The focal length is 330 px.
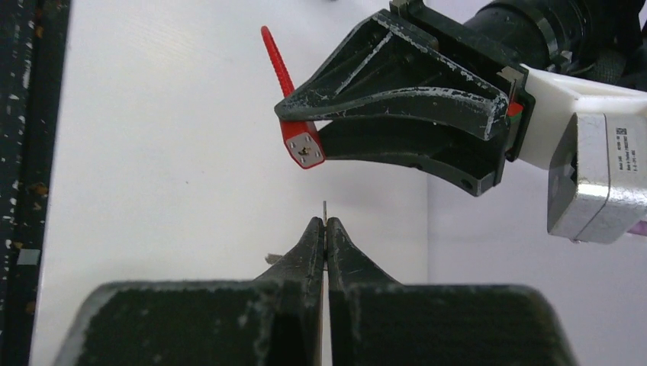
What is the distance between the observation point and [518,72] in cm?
14.3

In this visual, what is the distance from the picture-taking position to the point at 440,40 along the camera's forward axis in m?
0.175

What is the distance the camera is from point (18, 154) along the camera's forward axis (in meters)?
0.261

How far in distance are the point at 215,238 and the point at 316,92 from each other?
257 mm

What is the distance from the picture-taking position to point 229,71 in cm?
41.1

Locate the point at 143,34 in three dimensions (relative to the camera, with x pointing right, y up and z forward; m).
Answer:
(-0.191, 0.156, 0.340)

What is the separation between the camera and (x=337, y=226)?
12.9cm

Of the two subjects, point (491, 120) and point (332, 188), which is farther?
point (332, 188)

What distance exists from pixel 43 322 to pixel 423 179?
69.9 cm

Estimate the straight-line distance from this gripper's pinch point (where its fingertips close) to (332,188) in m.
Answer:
0.391

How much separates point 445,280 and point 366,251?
0.911ft

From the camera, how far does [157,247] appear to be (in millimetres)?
338

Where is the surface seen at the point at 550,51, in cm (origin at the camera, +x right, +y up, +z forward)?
(11.9, 7.0, 17.2)

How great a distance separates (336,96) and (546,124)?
4.15 inches

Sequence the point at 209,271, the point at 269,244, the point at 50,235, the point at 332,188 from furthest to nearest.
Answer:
the point at 332,188 → the point at 269,244 → the point at 209,271 → the point at 50,235

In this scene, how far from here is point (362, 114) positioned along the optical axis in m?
0.179

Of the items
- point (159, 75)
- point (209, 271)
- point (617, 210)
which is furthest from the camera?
point (209, 271)

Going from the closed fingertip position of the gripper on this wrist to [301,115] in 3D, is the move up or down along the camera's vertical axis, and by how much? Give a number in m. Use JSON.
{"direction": "up", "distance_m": 0.057}

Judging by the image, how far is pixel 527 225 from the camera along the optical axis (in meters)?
0.659

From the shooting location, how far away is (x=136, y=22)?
336 millimetres

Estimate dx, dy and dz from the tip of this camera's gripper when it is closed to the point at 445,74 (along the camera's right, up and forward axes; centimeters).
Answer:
(5.8, 7.0, 0.8)

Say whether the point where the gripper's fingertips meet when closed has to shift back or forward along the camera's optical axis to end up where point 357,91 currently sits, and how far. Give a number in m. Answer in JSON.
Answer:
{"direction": "forward", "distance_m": 0.035}

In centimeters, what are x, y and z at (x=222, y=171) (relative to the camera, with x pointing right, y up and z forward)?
(-12.5, 1.5, 39.7)

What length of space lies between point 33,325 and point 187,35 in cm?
31.6

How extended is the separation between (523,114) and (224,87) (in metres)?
0.344

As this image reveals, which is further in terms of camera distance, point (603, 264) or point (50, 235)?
point (603, 264)

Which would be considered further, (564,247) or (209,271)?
(564,247)
